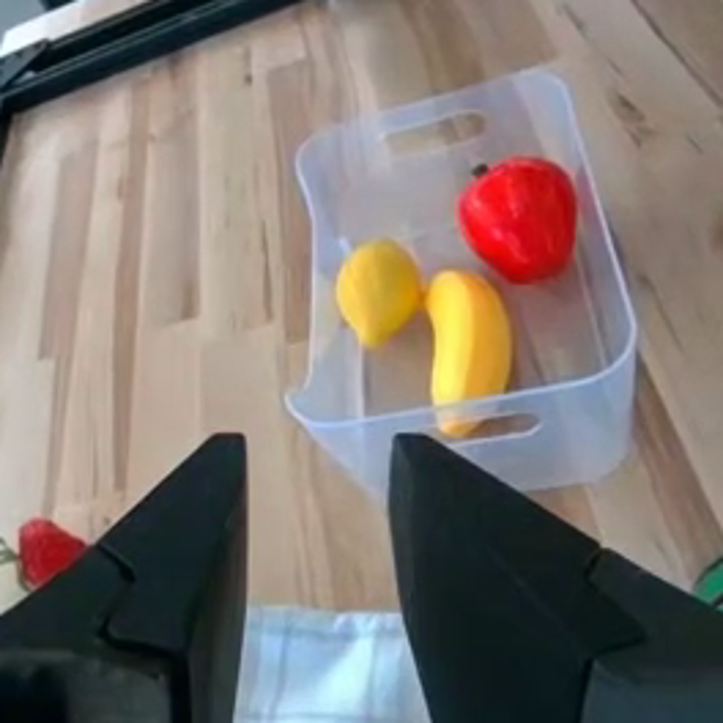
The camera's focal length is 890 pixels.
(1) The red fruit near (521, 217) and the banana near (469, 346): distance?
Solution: ~7.1 cm
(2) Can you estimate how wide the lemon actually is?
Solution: ~4.9 cm
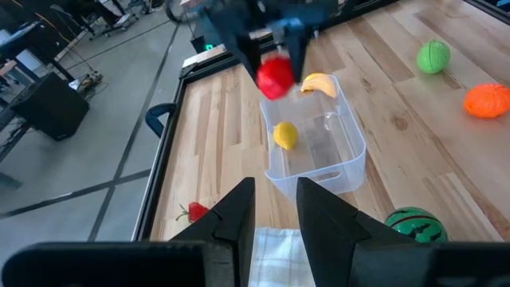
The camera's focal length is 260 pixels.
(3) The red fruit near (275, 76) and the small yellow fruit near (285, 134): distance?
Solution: ~15.2 cm
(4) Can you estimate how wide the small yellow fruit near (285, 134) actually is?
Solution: ~5.2 cm
